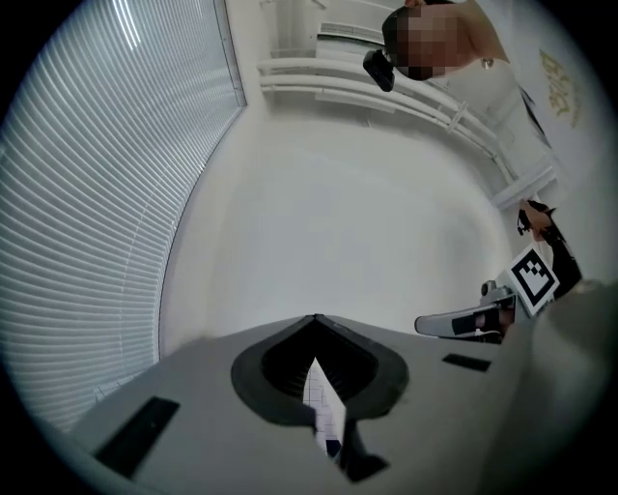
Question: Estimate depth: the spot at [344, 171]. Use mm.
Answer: Its depth is about 918 mm.

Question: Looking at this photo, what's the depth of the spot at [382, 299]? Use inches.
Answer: Depth: 26.9 in.

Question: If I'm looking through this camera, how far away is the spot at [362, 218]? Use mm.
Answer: I'd say 816 mm.

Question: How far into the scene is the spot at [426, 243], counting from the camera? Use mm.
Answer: About 780 mm.

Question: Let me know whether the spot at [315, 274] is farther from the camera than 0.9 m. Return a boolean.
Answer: False

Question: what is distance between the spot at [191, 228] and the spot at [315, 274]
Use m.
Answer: Roughly 0.621 m in a straight line.

